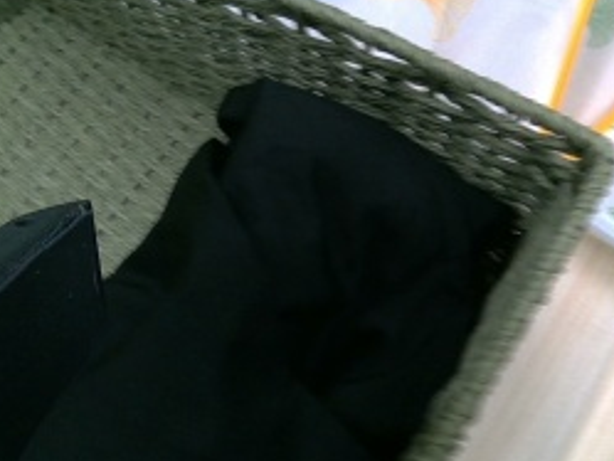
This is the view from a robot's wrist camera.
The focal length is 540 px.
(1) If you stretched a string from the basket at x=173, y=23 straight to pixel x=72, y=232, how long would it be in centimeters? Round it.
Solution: 20
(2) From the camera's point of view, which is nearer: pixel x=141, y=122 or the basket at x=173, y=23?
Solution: basket at x=173, y=23
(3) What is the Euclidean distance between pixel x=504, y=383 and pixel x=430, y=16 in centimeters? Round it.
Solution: 21
